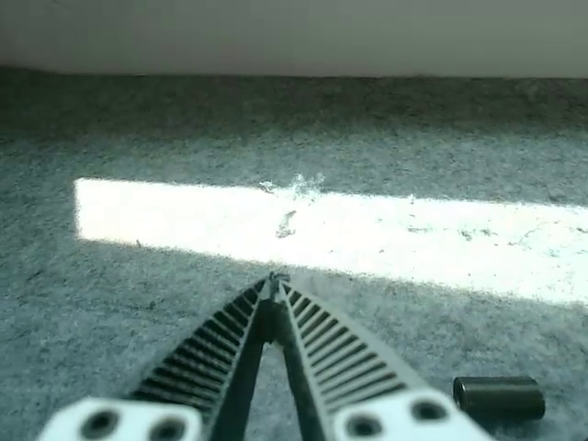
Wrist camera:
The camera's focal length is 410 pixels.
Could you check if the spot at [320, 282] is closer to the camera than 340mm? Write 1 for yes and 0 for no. 1
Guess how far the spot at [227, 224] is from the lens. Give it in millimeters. 291mm
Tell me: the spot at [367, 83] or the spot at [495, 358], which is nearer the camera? the spot at [495, 358]
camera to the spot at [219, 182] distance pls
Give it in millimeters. 324mm
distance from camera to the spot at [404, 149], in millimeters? 338mm
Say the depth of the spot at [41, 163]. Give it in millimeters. 362mm
